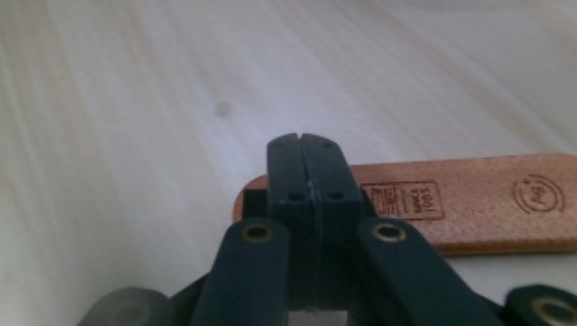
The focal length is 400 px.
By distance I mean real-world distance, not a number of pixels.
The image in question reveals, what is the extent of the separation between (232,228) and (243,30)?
10.1 centimetres

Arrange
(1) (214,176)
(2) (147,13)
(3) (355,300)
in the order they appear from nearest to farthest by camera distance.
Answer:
(3) (355,300) → (1) (214,176) → (2) (147,13)

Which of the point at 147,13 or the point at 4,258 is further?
the point at 147,13

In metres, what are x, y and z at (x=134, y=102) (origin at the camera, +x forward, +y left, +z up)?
(0.140, 0.055, 0.022)

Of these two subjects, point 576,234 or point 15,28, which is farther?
point 15,28

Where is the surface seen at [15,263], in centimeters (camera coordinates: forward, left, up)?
(11.6, 8.1, -3.0)

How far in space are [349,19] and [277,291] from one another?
0.118 m

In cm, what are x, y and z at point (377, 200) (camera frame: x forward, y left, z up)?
(9.3, -2.0, -0.8)

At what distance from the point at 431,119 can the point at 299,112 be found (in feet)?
0.134

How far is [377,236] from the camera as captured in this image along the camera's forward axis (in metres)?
0.071

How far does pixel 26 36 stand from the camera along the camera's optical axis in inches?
6.36

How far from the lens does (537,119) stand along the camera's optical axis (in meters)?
0.123

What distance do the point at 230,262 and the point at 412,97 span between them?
9.1 centimetres

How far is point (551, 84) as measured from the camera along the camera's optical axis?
12.9 cm

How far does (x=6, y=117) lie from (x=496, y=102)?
169 millimetres

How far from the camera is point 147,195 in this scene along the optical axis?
12.3 centimetres

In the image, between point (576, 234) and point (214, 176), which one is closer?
point (576, 234)

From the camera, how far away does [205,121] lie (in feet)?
0.437

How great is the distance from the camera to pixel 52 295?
0.363 ft

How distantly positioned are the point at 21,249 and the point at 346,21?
0.435ft

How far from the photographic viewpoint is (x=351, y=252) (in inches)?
2.97

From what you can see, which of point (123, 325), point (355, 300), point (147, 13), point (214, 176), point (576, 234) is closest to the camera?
point (123, 325)

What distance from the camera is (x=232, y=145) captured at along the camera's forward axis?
12.8 centimetres
